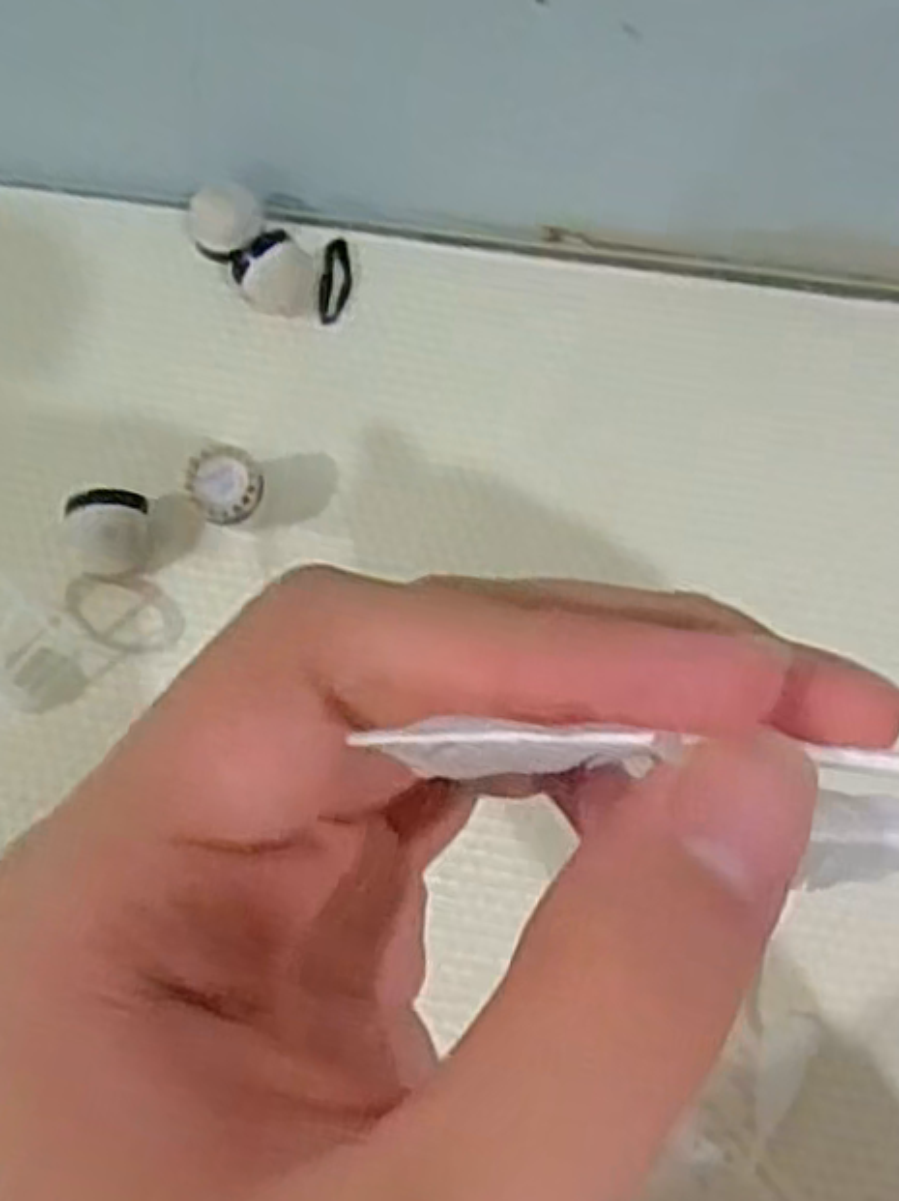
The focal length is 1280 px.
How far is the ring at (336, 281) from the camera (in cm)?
47.7
